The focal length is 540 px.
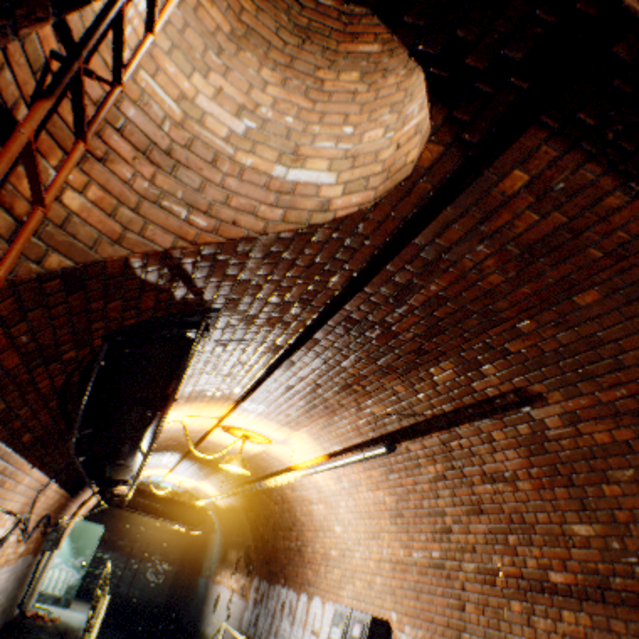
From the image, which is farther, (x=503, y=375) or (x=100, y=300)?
(x=503, y=375)

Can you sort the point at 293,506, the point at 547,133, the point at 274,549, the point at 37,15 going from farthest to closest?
1. the point at 274,549
2. the point at 293,506
3. the point at 547,133
4. the point at 37,15

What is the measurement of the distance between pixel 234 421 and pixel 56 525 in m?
6.29

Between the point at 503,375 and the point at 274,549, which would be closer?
the point at 503,375

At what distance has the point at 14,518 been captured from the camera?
6.53 meters

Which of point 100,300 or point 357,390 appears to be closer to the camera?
point 100,300

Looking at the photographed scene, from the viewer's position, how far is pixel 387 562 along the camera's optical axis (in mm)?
6622

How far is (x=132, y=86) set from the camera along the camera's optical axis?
107 inches

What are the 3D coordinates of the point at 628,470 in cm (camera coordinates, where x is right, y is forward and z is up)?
(200, 322, -97)

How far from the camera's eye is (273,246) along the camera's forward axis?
9.81 ft

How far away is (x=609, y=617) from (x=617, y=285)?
249 cm

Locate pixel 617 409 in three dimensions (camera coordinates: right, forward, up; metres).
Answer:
(1.85, 3.10, -0.56)

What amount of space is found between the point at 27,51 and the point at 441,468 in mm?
4419

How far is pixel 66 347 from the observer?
3.32 metres

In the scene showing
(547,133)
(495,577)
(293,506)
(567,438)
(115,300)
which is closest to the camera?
(547,133)

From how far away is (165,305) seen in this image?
3.45 m

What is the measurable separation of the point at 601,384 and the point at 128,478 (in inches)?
198

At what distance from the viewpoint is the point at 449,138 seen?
7.11 feet

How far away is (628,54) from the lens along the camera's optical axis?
5.17 ft

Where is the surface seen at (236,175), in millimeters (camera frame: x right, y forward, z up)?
(-423, 2991, 756)

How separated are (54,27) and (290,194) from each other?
120cm

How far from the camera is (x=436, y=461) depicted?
16.7 feet

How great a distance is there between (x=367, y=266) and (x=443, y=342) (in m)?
0.78
